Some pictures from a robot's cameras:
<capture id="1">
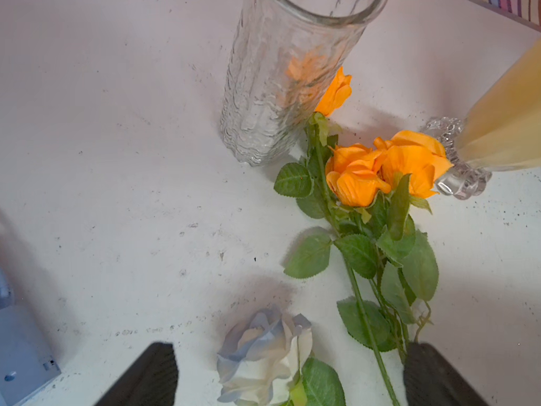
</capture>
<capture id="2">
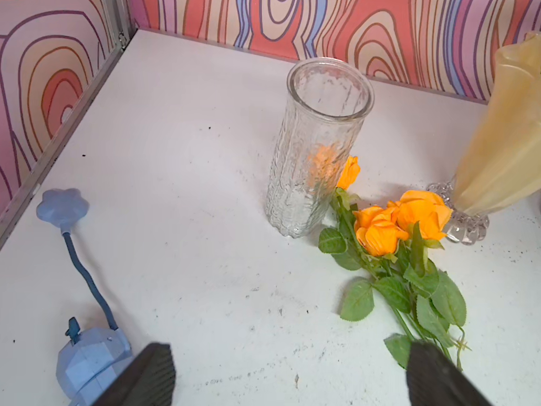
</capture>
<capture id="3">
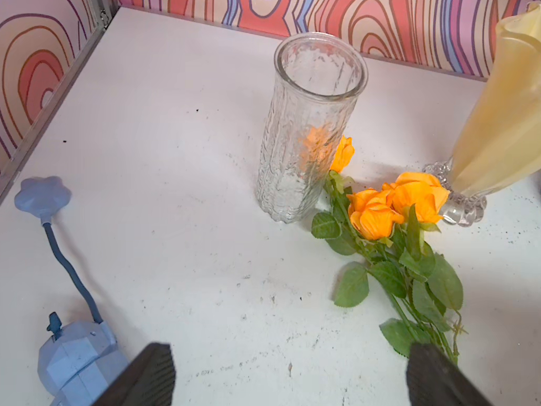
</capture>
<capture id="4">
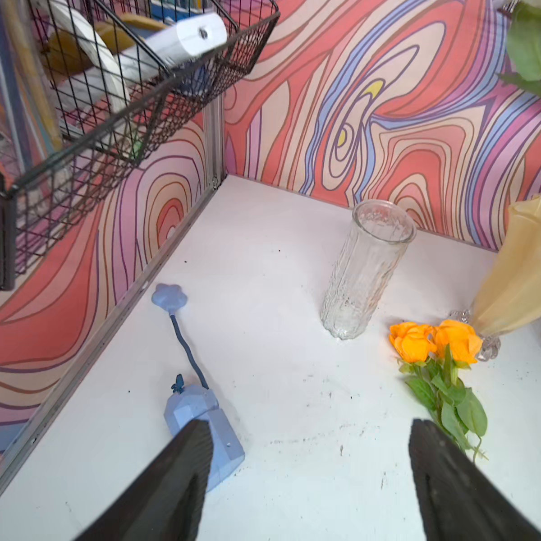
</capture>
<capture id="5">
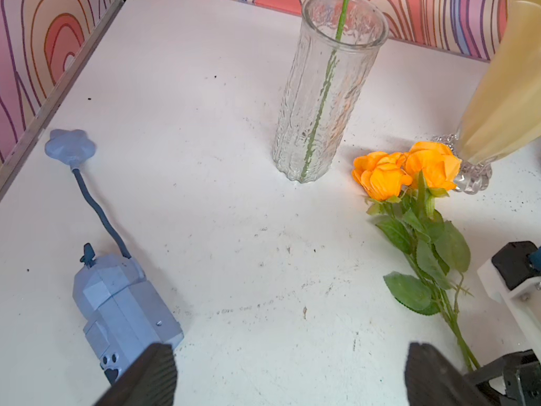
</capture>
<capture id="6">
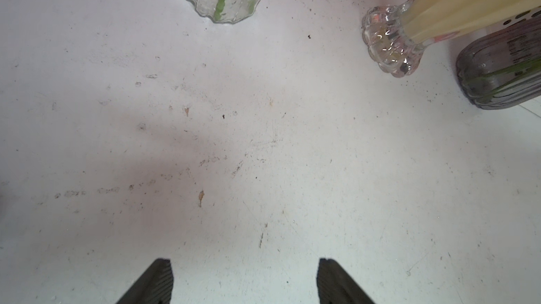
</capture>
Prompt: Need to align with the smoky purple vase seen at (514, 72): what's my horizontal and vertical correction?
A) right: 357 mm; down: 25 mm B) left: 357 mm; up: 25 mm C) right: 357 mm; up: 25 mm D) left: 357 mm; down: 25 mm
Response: C) right: 357 mm; up: 25 mm

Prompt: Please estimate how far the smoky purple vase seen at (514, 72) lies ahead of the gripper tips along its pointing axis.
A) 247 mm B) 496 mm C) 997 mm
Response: A) 247 mm

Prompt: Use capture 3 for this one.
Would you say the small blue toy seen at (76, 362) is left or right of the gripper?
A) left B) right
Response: A) left

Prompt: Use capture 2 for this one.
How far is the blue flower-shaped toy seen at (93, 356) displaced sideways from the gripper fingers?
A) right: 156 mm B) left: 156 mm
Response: B) left: 156 mm

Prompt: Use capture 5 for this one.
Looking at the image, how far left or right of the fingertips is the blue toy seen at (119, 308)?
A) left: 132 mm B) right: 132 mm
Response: A) left: 132 mm

